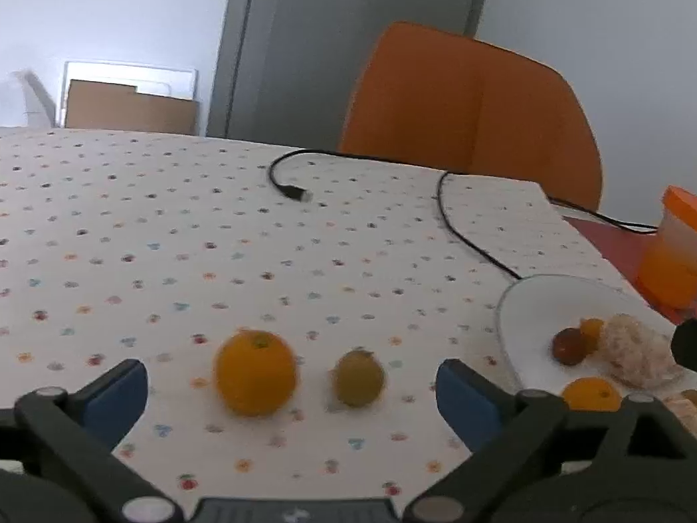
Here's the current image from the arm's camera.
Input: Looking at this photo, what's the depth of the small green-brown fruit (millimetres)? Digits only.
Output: 235
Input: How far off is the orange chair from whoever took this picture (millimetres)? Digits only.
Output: 745
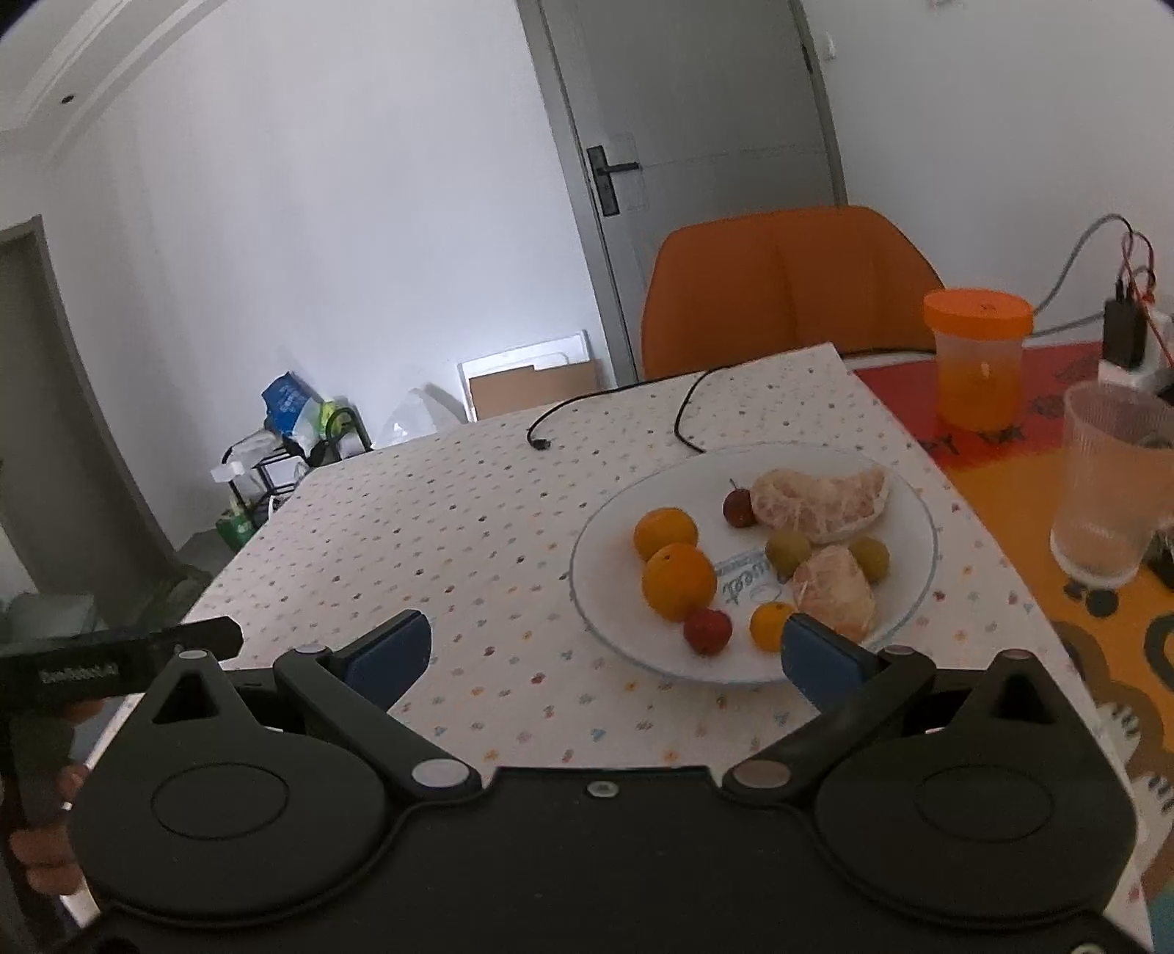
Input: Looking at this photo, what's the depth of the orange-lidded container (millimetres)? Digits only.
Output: 362
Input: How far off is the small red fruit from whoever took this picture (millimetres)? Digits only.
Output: 267
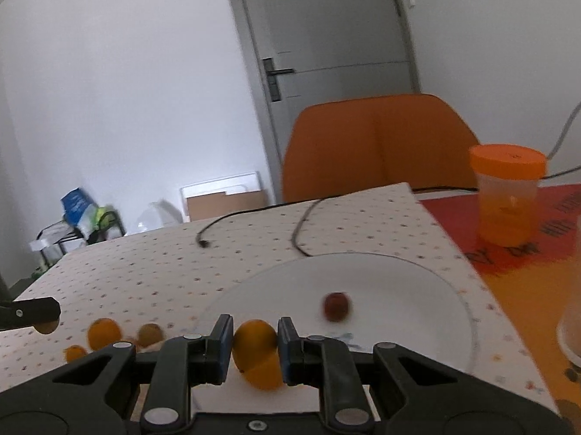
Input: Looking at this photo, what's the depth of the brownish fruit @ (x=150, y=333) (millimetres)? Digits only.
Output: 291
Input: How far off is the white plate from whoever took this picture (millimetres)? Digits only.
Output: 259
